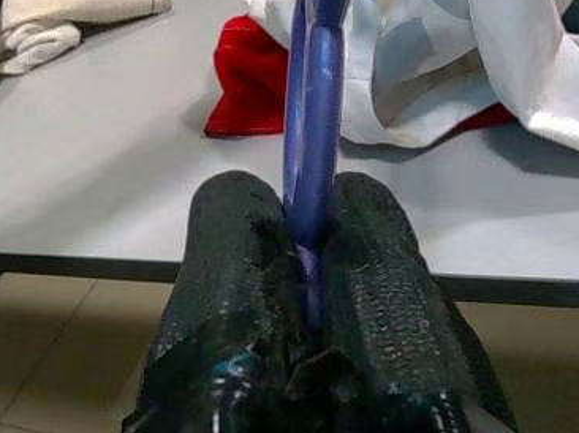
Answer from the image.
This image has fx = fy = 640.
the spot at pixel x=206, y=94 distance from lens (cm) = 48
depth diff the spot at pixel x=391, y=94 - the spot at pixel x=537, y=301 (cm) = 6
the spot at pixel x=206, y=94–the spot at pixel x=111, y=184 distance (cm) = 12
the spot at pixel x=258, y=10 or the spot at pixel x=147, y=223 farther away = spot at pixel x=258, y=10
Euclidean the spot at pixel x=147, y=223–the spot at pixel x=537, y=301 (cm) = 20
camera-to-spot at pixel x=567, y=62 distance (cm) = 30
